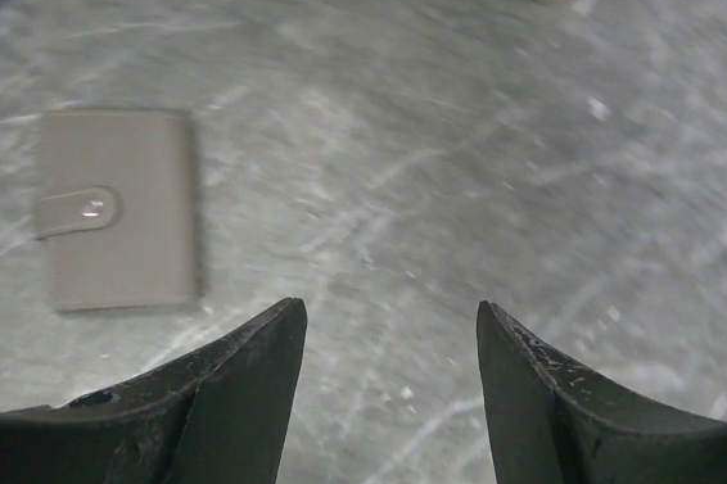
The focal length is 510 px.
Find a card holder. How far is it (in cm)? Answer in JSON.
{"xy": [116, 224], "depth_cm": 26.8}
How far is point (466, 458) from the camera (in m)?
0.309
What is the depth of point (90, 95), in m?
0.283
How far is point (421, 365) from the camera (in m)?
0.307
